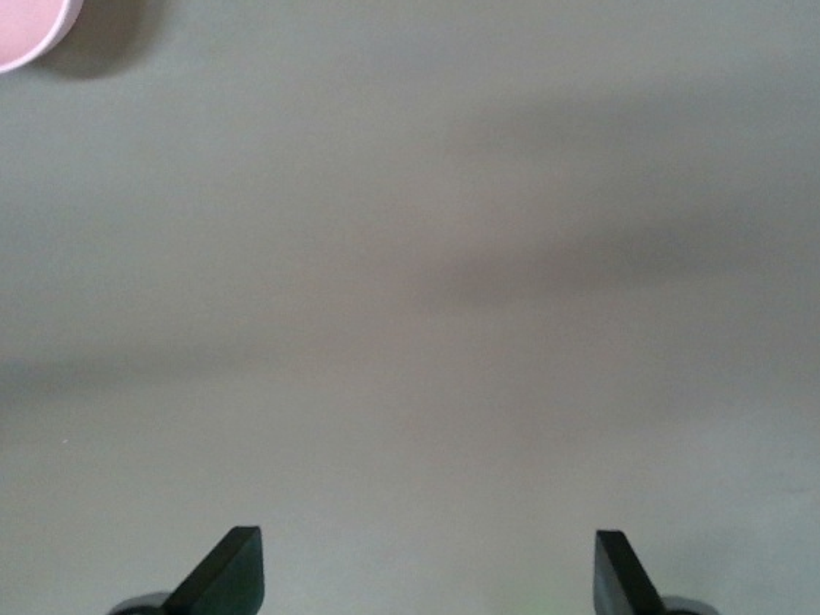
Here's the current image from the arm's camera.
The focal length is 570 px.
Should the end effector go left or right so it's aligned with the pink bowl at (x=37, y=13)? Left.
